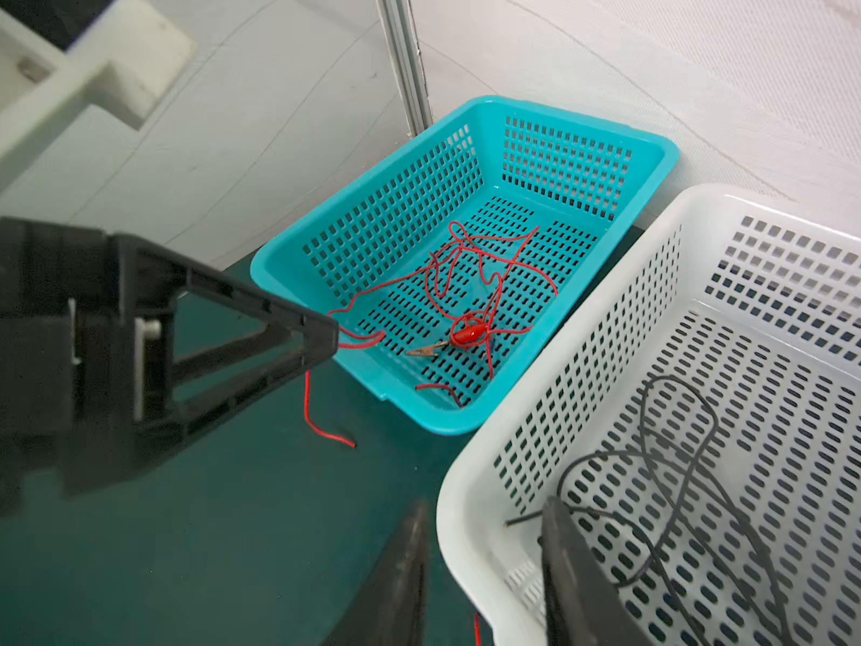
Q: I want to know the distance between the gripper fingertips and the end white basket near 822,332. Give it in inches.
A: 14.1 inches.
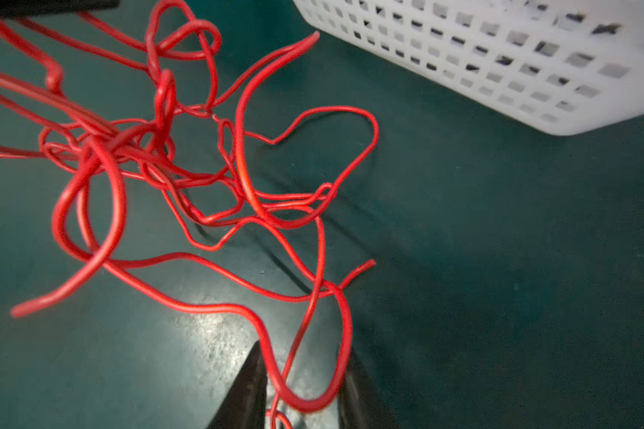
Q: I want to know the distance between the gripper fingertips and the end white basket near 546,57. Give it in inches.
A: 5.5 inches.
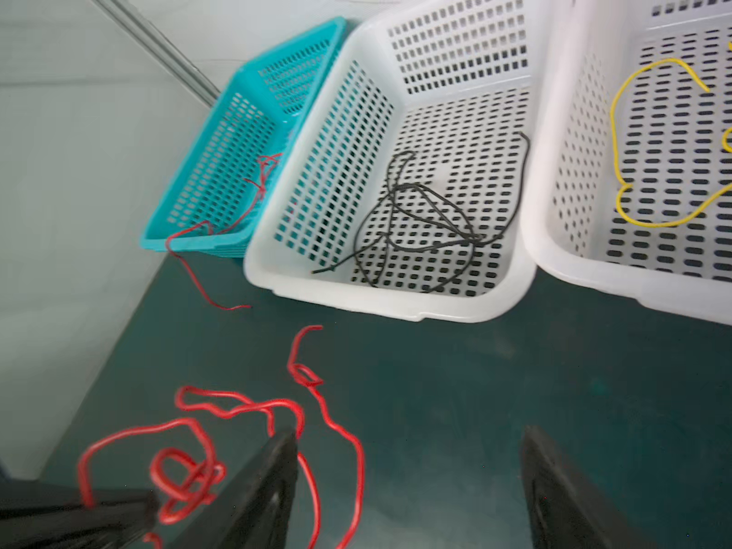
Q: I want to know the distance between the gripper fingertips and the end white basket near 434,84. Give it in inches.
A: 16.9 inches.
